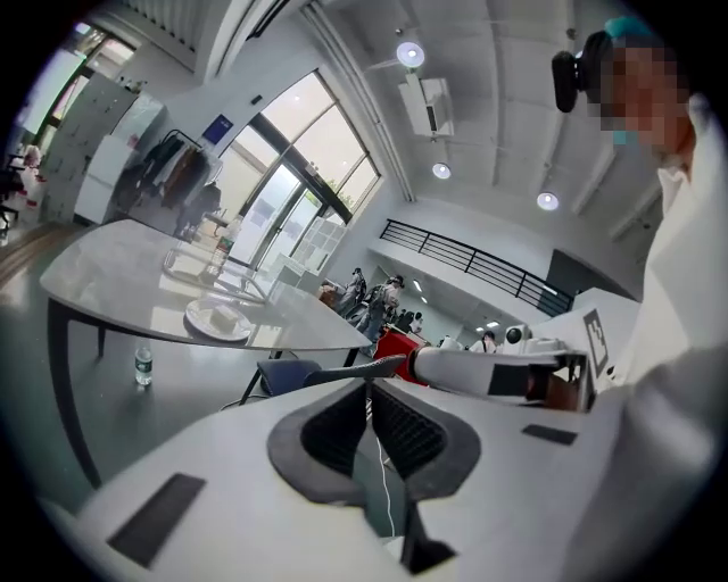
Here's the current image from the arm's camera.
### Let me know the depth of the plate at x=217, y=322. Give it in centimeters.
Estimated at 29.9 cm.

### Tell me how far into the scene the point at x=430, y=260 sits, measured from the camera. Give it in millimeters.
It's roughly 4730 mm from the lens.

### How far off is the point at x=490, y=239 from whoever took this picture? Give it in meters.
Approximately 4.243 m.

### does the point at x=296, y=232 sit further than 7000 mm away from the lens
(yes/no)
no

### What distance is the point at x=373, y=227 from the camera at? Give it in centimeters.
Somewhere near 549.7 cm.

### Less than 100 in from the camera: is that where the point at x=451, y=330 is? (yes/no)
no

